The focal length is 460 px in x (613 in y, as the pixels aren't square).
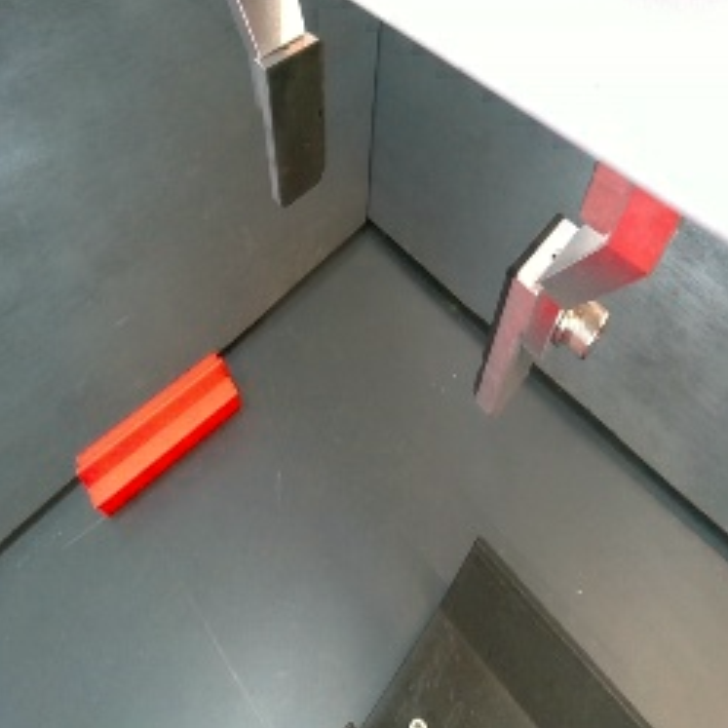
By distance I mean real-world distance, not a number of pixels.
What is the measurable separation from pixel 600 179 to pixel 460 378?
10.04 inches

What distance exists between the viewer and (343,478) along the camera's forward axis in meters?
0.306

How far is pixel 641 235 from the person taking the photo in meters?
0.088

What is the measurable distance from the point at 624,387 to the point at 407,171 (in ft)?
0.682

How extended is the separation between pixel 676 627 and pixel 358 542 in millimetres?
189

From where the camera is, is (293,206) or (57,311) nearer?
(57,311)

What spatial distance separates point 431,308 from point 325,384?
0.100 m

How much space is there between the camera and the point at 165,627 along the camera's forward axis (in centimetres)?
26.3

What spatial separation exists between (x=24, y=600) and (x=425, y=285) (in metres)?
0.320

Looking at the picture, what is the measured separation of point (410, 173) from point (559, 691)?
11.63 inches

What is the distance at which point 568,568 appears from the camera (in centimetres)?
28.0

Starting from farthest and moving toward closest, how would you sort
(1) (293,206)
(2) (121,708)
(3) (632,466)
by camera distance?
(1) (293,206) > (3) (632,466) > (2) (121,708)

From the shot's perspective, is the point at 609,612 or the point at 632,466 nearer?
the point at 609,612

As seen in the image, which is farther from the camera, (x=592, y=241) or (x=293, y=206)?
(x=293, y=206)

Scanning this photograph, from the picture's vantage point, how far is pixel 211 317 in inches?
13.28

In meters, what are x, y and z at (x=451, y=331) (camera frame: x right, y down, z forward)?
(0.069, -0.019, 0.362)

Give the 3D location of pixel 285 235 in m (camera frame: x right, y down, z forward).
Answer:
(-0.063, -0.077, 0.365)

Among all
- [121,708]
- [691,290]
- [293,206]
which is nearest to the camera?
[121,708]

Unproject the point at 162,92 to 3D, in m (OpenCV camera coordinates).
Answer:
(-0.140, -0.142, 0.312)

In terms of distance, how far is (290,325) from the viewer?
364 millimetres

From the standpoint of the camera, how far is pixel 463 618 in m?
0.256

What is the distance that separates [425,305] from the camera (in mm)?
375

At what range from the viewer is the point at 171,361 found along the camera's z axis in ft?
1.062
